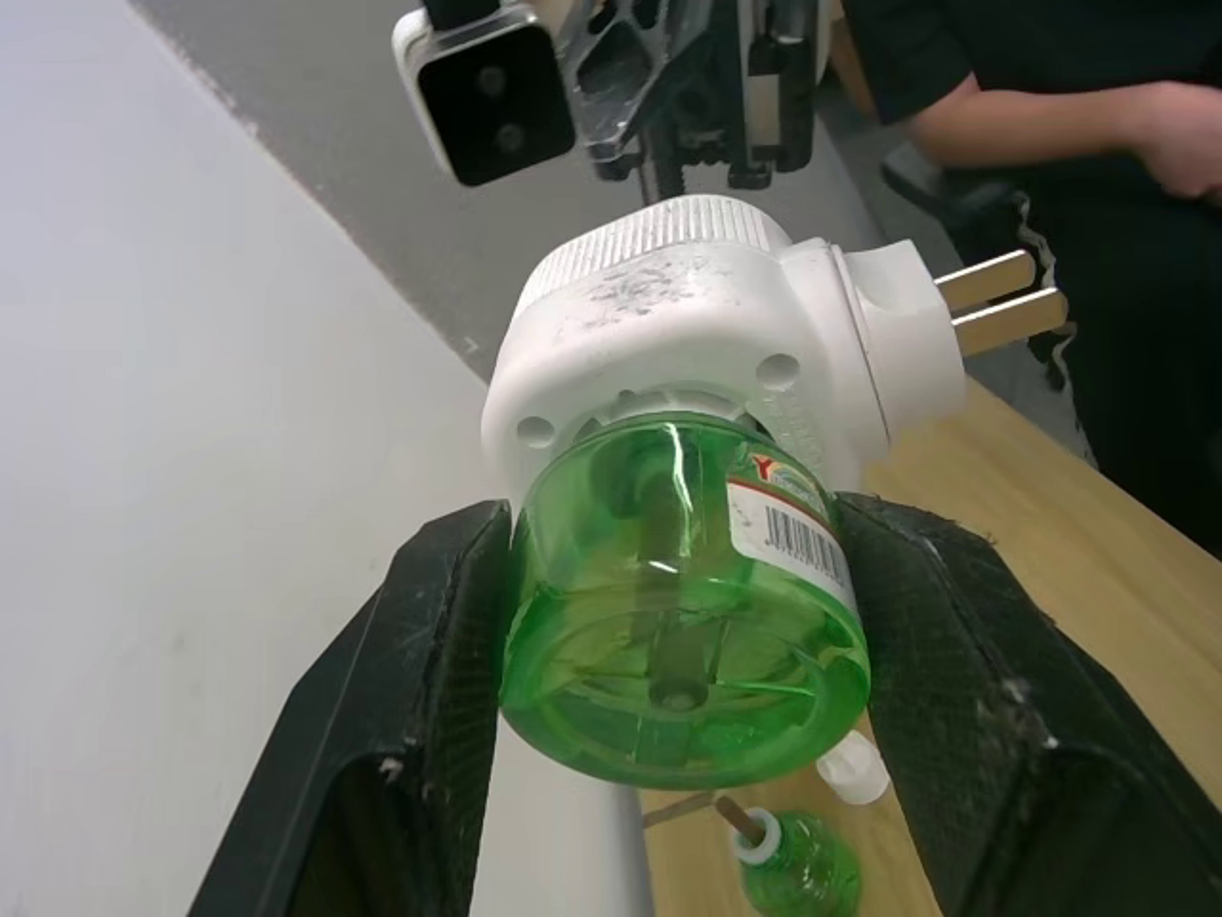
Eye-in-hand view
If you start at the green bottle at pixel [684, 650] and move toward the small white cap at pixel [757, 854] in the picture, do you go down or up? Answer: down
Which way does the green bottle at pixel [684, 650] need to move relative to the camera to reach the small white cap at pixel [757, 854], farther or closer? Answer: farther
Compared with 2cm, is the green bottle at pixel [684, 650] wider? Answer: yes
